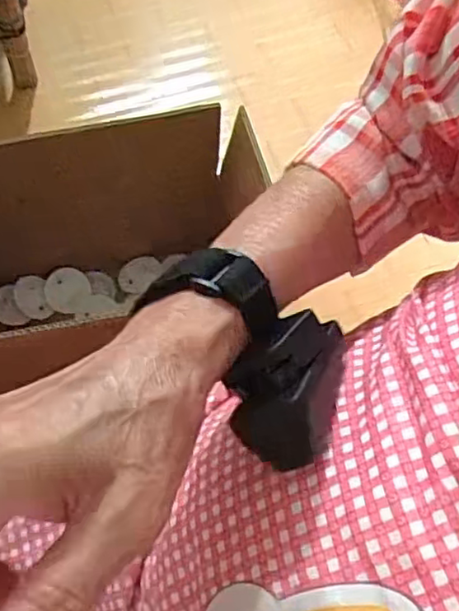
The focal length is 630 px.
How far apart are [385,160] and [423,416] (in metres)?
0.132

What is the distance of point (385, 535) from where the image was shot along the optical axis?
0.713ft

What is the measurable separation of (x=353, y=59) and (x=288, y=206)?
1.171m

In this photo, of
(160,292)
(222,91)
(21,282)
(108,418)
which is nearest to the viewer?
(108,418)

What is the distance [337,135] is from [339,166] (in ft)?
0.067

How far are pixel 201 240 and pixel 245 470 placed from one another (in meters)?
0.736

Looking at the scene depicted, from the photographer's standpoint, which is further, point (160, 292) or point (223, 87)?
point (223, 87)

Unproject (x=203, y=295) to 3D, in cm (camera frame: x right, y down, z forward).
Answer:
(-1.0, -0.4, 23.3)

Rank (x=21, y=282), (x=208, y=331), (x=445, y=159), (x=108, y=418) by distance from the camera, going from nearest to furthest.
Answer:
(x=108, y=418) → (x=208, y=331) → (x=445, y=159) → (x=21, y=282)

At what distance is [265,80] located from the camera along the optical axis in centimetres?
125.1

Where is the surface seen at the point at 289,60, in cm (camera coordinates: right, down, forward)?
(11.8, -48.9, 127.7)

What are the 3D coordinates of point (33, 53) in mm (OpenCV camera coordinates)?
(-367, -471, 1159)

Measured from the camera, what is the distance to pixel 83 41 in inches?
47.22

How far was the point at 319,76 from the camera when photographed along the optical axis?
1.306 metres

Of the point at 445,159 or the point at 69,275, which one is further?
the point at 69,275

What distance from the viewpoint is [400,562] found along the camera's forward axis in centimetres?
21.1

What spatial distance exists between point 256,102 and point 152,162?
1.439ft

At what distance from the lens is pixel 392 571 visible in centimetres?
21.2

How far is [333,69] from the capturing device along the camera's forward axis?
1.314m

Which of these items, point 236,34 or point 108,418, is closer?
point 108,418

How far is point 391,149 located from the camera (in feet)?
0.999

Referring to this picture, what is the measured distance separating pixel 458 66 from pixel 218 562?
0.743ft

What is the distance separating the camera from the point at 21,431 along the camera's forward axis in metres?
0.172
